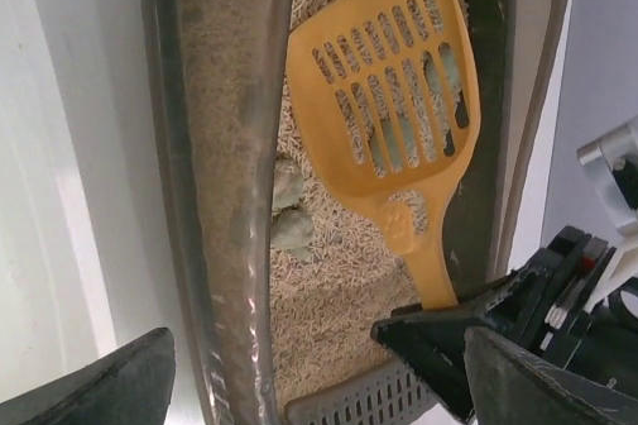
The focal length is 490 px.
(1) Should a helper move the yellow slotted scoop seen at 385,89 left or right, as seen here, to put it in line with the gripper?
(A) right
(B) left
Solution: (B) left
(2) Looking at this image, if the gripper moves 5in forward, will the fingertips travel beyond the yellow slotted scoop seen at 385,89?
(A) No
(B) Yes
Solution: (A) No
